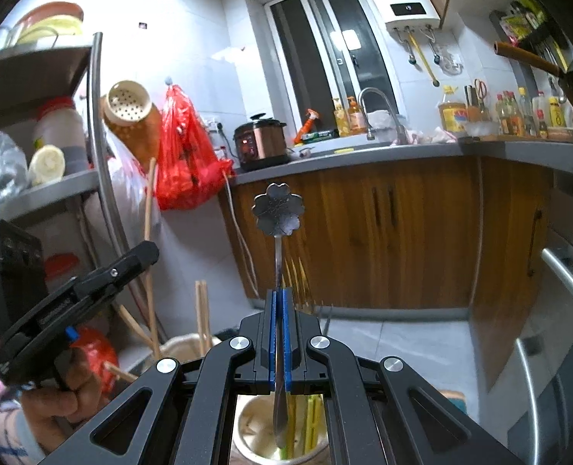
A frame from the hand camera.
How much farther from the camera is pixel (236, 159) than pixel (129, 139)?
roughly 0.536 m
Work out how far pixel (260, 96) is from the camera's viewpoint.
roughly 1.324 m
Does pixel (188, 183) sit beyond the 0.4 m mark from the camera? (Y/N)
Y
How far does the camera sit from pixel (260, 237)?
roughly 1.149 m
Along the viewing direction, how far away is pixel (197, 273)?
roughly 1.045 m
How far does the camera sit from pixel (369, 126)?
roughly 1.230 m
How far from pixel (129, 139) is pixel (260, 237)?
roughly 0.757 m
